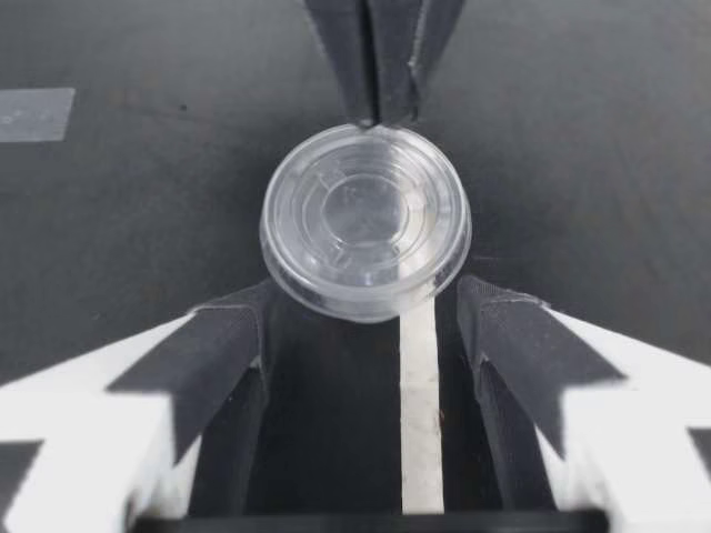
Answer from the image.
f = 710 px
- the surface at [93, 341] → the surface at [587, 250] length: 125 mm
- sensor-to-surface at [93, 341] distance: 174 mm
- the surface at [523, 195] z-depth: 188 mm
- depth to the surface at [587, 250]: 181 mm
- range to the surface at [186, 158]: 196 mm
